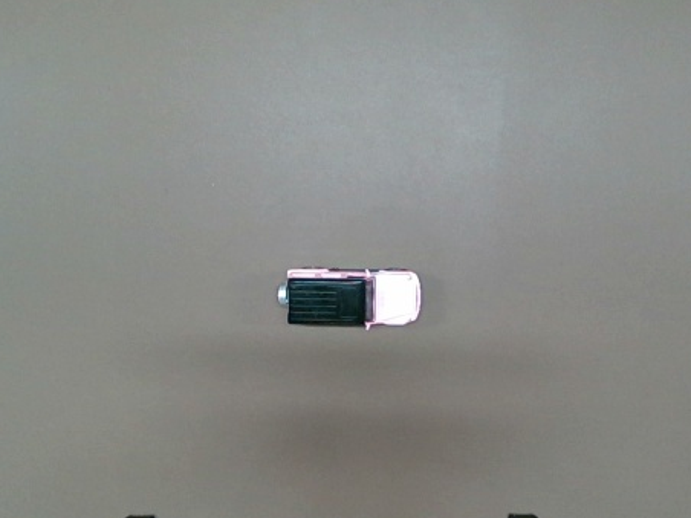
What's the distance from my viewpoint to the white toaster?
I can't see the white toaster here.
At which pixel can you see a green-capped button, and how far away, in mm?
This image doesn't seem to have a green-capped button in it.
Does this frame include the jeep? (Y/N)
Y
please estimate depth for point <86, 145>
590 millimetres
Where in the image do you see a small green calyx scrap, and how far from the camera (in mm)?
I can't spot any small green calyx scrap.
